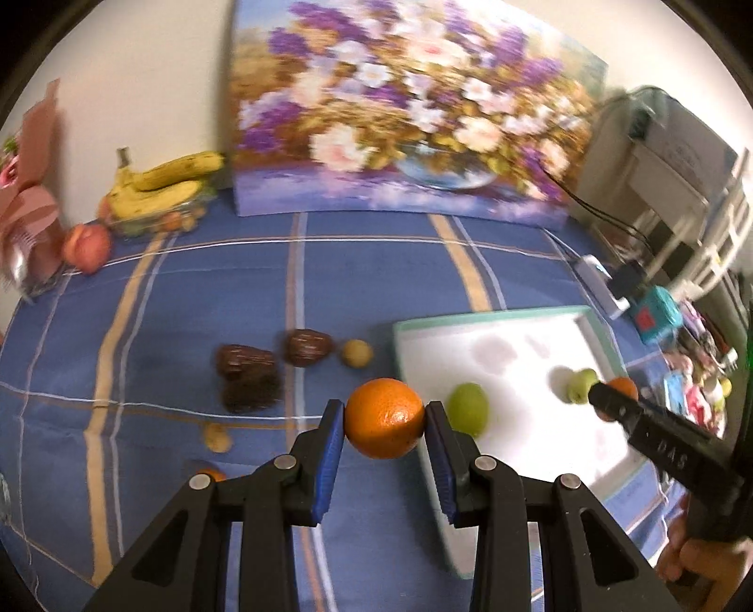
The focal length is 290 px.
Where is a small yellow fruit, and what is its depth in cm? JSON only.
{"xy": [356, 353], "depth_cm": 25.3}
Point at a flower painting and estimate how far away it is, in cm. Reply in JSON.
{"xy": [453, 107], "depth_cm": 30.1}
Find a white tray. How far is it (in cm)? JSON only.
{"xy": [524, 356], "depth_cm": 29.7}
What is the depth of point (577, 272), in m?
0.42
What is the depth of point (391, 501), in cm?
20.3
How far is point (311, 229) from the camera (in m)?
0.36
